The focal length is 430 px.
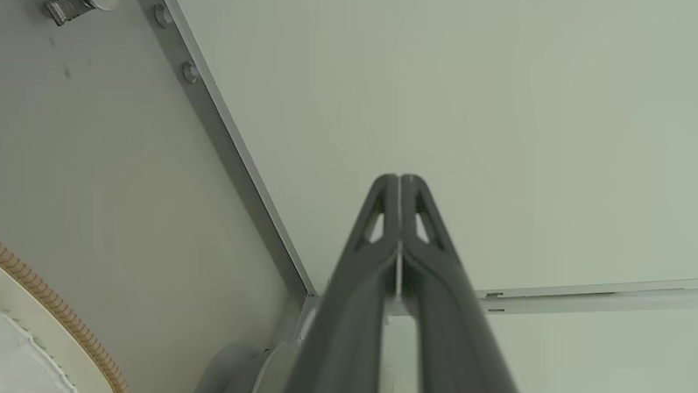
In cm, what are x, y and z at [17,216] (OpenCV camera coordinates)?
(-36.6, 2.1, 49.4)

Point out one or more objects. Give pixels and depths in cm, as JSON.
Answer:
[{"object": "basket", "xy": [88, 362], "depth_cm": 42.2}]

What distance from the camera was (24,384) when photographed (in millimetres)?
420

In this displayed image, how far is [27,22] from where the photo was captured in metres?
0.51

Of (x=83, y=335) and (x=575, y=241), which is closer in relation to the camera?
(x=83, y=335)

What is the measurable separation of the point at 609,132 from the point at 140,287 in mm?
730

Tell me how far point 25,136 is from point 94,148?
0.292ft

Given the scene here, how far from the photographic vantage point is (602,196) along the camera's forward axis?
68.4 centimetres

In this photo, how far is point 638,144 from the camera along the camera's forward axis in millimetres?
609

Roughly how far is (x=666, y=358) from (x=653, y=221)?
401 millimetres

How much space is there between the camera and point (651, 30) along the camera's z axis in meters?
0.51

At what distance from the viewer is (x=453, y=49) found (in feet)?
1.94

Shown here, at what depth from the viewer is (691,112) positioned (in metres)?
0.56

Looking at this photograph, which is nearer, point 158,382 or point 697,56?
point 697,56

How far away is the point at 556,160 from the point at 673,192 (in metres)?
0.20

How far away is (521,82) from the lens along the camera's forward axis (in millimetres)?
598

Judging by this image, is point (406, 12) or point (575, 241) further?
point (575, 241)

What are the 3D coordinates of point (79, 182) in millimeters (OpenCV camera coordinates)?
(-342, -19, 566)
